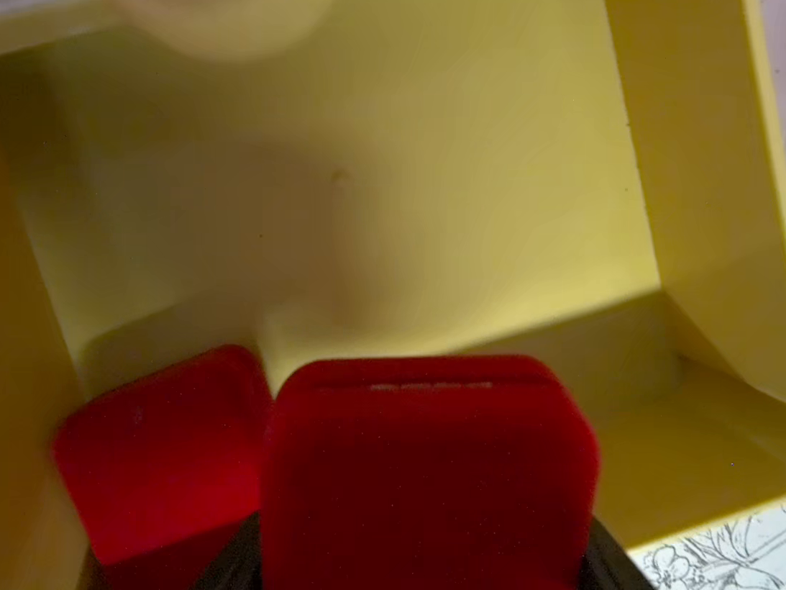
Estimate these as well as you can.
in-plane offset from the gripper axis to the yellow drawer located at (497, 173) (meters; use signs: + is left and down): [-0.023, -0.042]
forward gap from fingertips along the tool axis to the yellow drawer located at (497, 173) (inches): 3.5
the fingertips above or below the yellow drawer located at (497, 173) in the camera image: below
